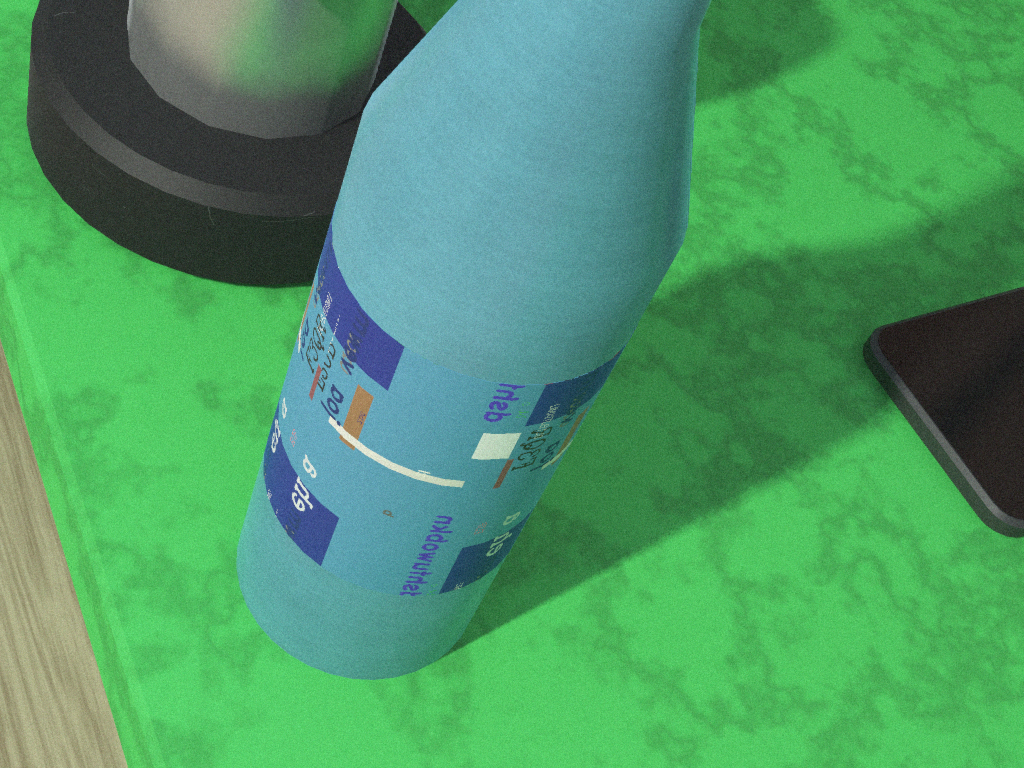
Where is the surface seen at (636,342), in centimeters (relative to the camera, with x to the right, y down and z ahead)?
(3.7, -1.2, 43.3)

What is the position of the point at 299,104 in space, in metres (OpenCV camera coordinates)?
(-0.056, -0.073, 0.383)

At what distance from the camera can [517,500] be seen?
0.29 metres

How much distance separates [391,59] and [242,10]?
74 millimetres

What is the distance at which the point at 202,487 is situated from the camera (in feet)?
1.18

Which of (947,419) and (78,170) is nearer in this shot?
(78,170)

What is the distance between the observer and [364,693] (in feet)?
1.11

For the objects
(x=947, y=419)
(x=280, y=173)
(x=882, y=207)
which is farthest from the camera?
(x=882, y=207)

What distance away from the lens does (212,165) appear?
1.236 ft

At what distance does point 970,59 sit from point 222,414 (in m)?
0.36

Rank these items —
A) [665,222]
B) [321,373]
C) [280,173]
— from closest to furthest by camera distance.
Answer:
[665,222] < [321,373] < [280,173]

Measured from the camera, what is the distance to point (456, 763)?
0.34 meters

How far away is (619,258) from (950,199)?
0.32 m

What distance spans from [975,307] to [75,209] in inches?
11.06

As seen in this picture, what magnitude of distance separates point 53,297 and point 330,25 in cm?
10.1

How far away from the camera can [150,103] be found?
0.38 meters

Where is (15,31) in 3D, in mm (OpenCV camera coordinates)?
(-147, -105, 435)

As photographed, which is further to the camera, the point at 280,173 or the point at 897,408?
the point at 897,408

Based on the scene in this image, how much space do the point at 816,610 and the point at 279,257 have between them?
17.2 cm

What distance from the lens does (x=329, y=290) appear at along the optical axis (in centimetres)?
26.5

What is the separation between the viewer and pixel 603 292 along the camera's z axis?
0.24 metres

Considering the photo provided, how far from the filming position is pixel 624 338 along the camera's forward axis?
262 millimetres

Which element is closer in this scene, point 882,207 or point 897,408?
point 897,408
